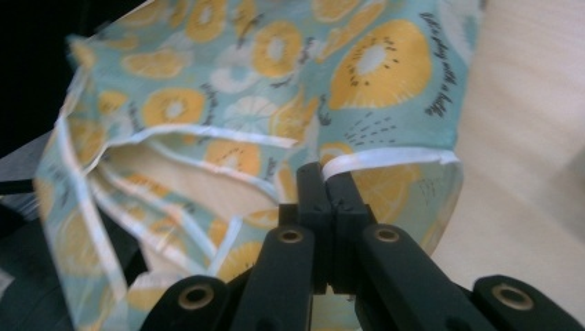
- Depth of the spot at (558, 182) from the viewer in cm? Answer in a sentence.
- Along the camera's viewing axis, the spot at (558, 182) is 15.5 cm out.
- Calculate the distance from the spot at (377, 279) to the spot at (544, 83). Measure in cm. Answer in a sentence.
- In the real scene, the spot at (377, 279) and the spot at (544, 83) are separated by 19.8 cm, point to point.
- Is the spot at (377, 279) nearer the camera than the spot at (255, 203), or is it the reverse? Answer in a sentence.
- Between the spot at (377, 279) and the spot at (255, 203), the one more in the foreground is the spot at (377, 279).
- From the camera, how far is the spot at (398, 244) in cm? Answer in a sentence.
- The distance between the lens and the spot at (398, 244) is 6.6 cm.
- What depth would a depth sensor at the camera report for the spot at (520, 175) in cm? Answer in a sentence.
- The scene depth at the spot at (520, 175) is 16.1 cm.
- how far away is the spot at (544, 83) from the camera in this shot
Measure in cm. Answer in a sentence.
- The spot at (544, 83) appears at a camera distance of 18.3 cm.
